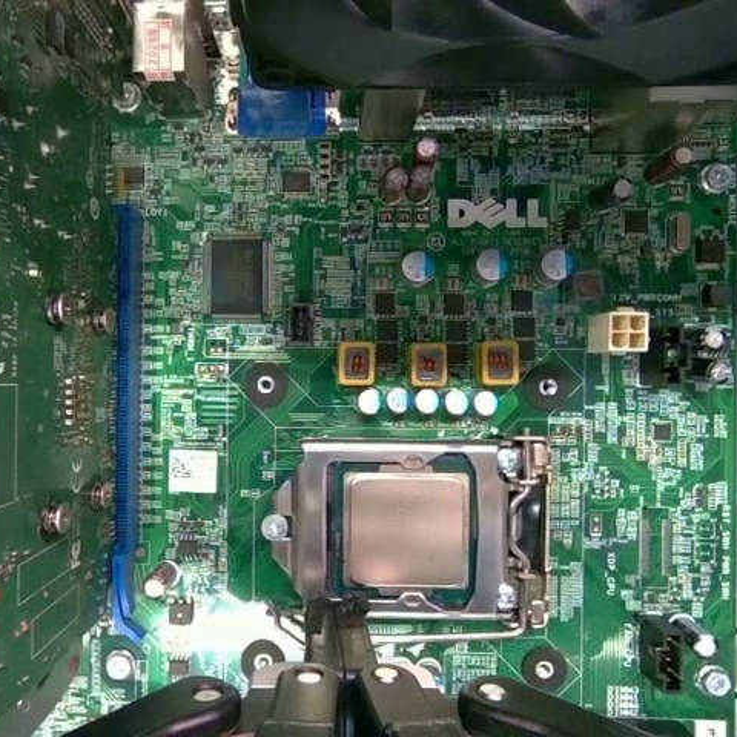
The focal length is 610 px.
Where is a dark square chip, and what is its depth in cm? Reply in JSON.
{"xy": [237, 277], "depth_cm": 16.3}
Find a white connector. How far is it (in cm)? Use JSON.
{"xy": [619, 329], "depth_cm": 15.1}
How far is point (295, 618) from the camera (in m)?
0.160
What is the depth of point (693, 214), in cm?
16.0
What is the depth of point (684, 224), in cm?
15.7
